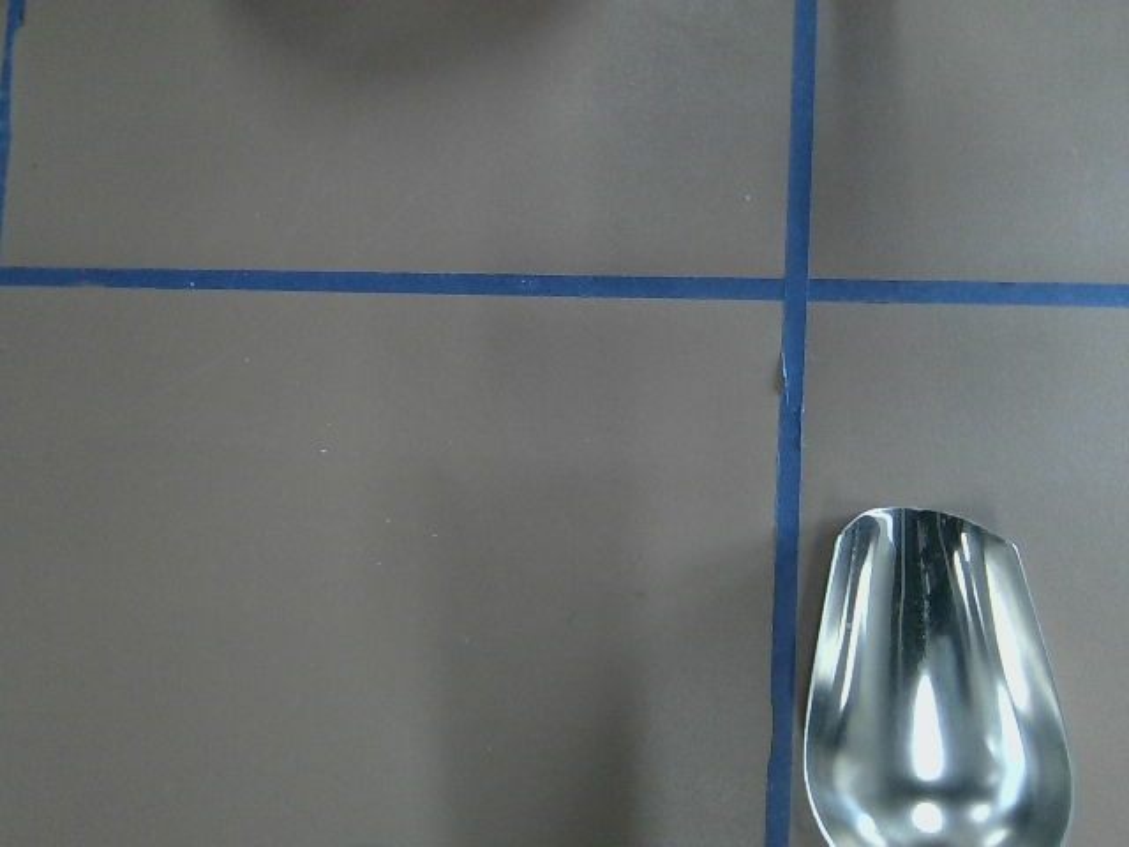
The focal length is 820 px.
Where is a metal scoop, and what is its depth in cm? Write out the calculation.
Pixel: (935, 736)
Edges: (812, 677), (1050, 677)
Size in the image = 1050 − 812 = 238 px
Physical size ≈ 9.1 cm
Depth = focal length × physical size / size in the image = 820 × 9.1 / 238 = 31.4 cm
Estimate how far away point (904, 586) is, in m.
0.334
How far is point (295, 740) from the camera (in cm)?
37.7
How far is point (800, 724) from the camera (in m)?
0.349
